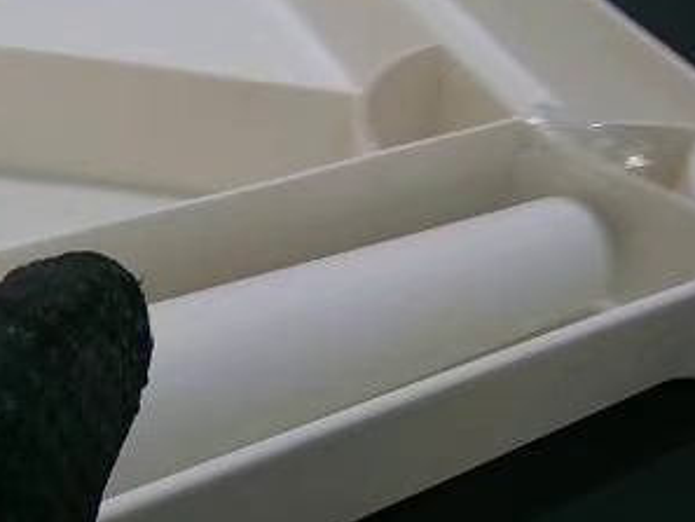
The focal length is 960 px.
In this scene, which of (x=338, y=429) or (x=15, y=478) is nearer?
(x=15, y=478)

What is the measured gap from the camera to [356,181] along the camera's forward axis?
18.0 cm

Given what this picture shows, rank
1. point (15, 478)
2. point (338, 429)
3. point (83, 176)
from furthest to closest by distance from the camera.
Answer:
point (83, 176)
point (338, 429)
point (15, 478)

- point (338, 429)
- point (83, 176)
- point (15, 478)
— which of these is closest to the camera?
point (15, 478)

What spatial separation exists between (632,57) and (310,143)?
0.275 feet

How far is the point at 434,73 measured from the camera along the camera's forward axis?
223 millimetres

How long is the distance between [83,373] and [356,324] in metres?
0.075

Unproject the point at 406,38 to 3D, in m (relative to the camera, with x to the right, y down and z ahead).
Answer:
(0.015, -0.057, 0.241)

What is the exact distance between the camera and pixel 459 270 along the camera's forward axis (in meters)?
0.168

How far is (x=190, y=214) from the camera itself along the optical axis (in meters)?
0.166

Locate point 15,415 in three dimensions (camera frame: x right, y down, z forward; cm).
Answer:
(-2.4, 1.1, 7.1)

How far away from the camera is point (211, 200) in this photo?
168mm

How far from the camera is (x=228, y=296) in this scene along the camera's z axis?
154 millimetres

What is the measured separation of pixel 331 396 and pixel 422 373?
1.7 cm

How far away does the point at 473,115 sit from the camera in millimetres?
217

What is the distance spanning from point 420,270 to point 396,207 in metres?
0.024

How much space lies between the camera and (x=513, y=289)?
17.0 centimetres

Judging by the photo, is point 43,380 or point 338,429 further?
point 338,429

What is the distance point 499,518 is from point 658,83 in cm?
11.3

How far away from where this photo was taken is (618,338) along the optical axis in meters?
0.161

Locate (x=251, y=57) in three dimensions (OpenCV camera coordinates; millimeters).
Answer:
(-26, -55, 254)

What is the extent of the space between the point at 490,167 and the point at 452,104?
0.032m
